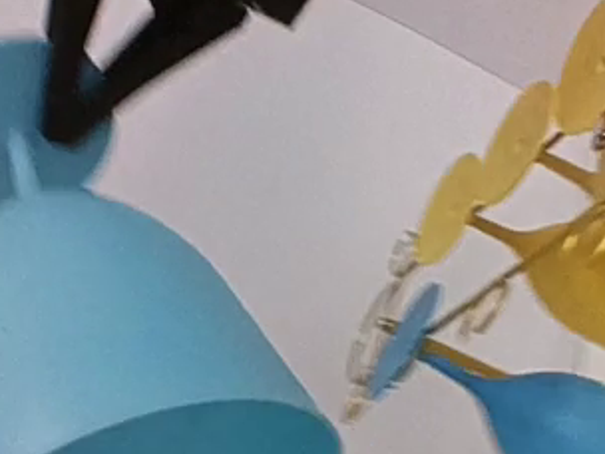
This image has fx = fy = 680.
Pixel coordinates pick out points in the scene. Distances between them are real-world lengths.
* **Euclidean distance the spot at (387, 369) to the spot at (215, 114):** 508 millimetres.
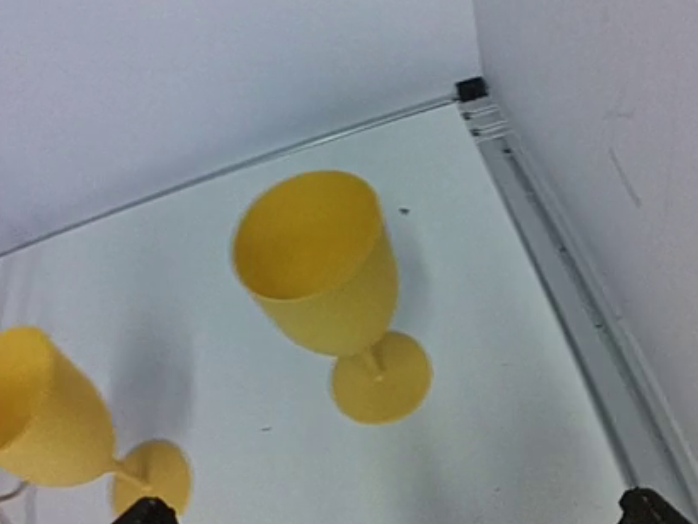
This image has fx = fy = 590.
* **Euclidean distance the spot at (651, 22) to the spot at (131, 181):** 563 millimetres.
